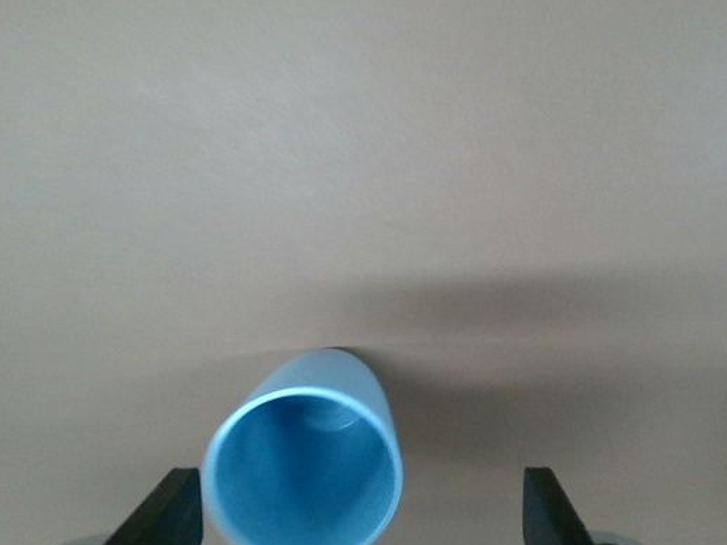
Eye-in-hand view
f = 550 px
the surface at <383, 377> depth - 31.8 cm
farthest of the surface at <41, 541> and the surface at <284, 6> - the surface at <41, 541>
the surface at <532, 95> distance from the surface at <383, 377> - 17.8 cm
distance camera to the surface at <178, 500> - 13.9 cm
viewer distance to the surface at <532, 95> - 28.9 cm
